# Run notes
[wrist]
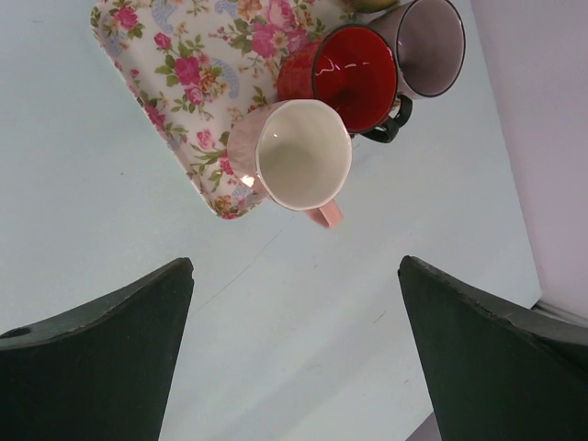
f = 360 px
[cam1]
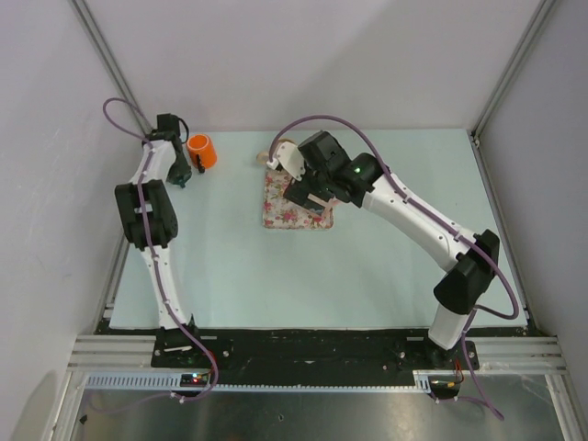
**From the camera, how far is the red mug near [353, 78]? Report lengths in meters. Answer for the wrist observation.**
0.36

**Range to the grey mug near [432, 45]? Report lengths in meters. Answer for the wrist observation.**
0.36

